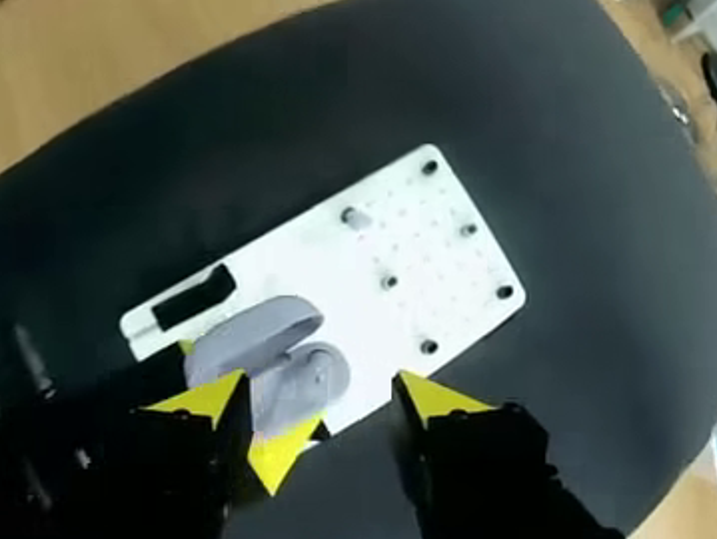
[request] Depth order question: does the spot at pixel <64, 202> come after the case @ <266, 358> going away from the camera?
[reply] yep
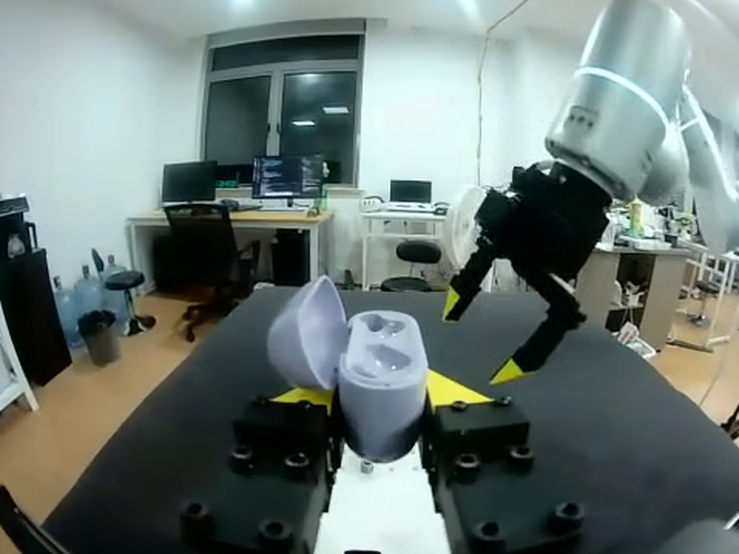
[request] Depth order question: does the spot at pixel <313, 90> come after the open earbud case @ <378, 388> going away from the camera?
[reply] yep
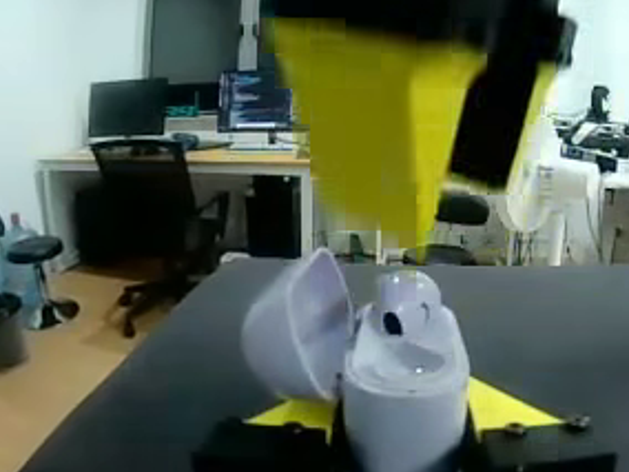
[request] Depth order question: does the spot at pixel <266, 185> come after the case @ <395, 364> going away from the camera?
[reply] yep
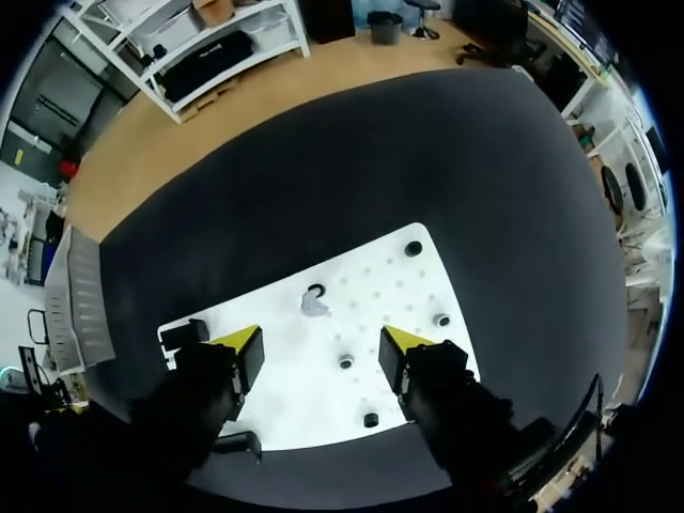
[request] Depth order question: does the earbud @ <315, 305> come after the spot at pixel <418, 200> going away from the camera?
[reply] nope
